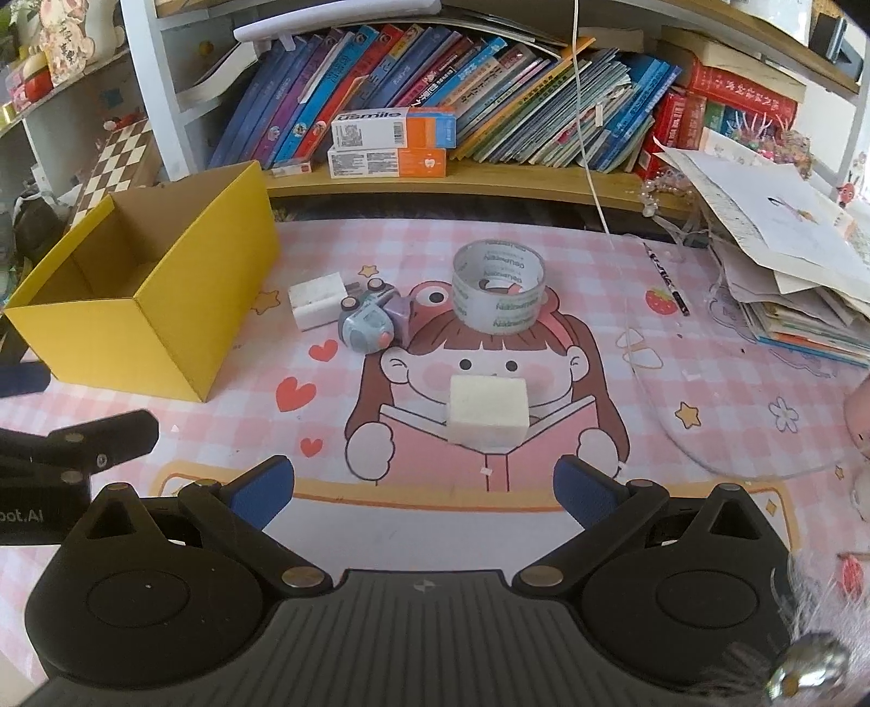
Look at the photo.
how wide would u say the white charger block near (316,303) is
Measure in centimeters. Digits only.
5.0

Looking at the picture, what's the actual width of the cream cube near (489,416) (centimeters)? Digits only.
5.4

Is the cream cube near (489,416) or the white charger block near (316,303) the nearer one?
cream cube

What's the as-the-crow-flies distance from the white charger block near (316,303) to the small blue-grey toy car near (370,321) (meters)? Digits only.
0.062

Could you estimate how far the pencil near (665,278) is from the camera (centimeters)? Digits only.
38.4

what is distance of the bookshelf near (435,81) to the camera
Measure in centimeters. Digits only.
40.1

